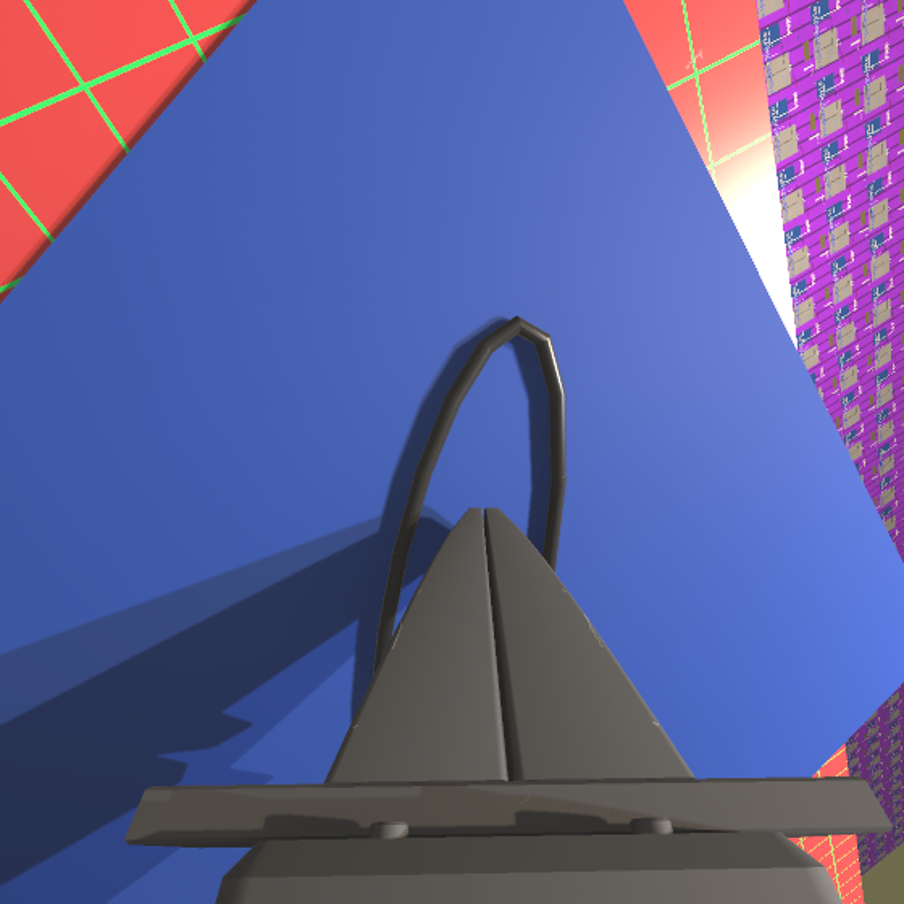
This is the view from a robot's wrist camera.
Q1. Looking at this frame, should the TCP go left to align with point [428, 215]?
A1. Yes.

Q2. Which side would I find point [47, 228] on relative to my fingers, left or right?
A2. Left.

Q3. For alignment with point [619, 233], is a rightward move of the end effector required?
A3. Yes.

Q4. Estimate how much forward motion is left before the fingertips come level with point [47, 228].
A4. 19 mm.

Q5. Tell me how much farther the gripper must advance to line up with point [619, 233].
A5. 46 mm.

Q6. How much more forward travel do the fingers need to be level with point [428, 215]?
A6. 36 mm.

